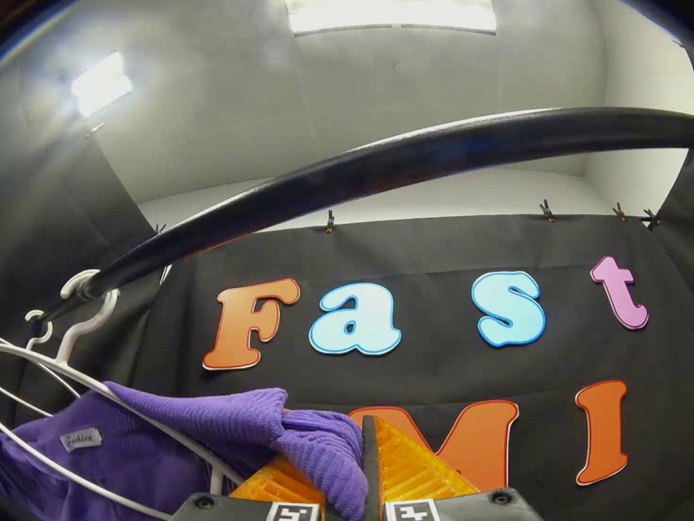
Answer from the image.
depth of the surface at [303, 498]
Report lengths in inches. 2.4
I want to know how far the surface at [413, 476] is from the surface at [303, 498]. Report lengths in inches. 1.4
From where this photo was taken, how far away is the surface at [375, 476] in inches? 2.8
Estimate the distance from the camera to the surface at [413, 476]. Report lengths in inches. 2.7
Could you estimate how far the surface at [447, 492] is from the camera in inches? 2.3
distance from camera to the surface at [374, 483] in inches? 2.6
